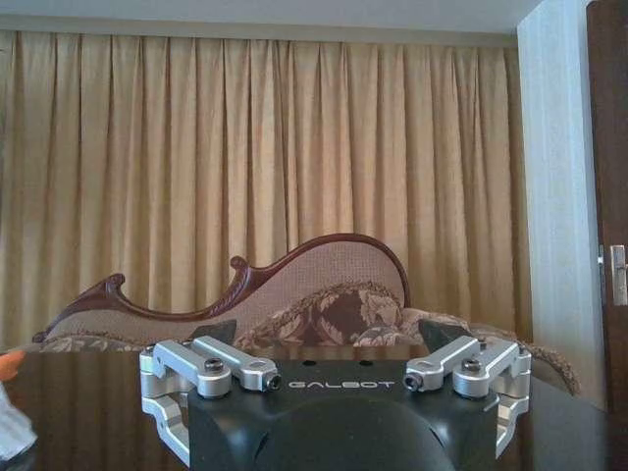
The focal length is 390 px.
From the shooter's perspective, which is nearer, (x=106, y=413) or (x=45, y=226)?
(x=106, y=413)

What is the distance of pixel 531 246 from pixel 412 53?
4.734ft

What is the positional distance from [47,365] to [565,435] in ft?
2.045

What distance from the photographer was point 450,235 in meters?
2.430

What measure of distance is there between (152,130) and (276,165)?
78.3cm

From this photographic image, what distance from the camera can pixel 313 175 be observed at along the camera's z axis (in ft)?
7.959

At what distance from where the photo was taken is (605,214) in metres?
1.525

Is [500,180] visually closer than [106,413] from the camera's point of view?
No

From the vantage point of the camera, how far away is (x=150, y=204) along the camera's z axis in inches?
90.69

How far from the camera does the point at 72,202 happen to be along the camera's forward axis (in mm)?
2270

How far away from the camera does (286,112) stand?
7.908ft

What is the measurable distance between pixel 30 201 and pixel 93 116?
62.6 cm

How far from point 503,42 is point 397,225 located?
1395 mm

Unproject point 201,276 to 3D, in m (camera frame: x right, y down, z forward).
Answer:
(-0.649, 0.232, 2.301)

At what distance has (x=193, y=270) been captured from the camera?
228.8 cm

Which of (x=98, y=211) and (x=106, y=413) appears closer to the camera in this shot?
(x=106, y=413)

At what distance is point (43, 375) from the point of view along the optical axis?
489 millimetres

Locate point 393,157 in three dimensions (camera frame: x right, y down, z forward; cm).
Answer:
(53.5, -51.2, 245.8)

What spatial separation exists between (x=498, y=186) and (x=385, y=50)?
1.161 meters

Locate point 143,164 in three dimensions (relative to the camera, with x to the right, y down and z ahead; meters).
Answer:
(-1.007, -0.443, 2.318)

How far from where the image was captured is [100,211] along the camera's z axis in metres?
2.284
